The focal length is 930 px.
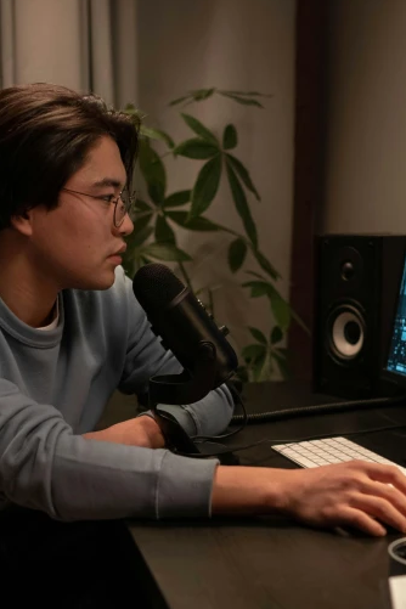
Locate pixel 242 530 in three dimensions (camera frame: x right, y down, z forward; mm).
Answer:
(47, 266, 1080)

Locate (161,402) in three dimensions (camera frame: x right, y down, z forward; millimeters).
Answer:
(-66, 154, 1445)

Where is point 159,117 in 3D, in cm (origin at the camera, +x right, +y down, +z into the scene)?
(-13, -57, 287)

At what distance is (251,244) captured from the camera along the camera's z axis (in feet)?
9.01

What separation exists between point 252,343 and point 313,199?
482 mm

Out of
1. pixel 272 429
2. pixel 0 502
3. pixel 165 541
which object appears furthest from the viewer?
pixel 272 429

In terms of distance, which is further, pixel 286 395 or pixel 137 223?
pixel 137 223

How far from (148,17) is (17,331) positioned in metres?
1.74

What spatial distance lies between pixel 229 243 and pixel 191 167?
0.26m

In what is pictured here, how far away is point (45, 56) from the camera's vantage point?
2.69m

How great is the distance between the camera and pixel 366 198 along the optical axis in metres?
2.52

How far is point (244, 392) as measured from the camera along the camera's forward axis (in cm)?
198

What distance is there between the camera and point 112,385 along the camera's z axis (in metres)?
1.65

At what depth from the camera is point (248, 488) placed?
1.11 meters

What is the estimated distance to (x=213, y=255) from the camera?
2.84 m

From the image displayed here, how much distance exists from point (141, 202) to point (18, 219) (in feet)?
3.96

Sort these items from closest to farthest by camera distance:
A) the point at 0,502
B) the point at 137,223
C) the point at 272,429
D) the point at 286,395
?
the point at 0,502
the point at 272,429
the point at 286,395
the point at 137,223

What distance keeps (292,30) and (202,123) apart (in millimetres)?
389

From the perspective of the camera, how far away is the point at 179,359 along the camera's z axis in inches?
55.3

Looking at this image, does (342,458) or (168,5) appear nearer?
(342,458)

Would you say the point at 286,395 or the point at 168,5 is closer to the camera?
the point at 286,395

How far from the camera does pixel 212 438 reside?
1.53 m

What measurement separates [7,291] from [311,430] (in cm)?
57
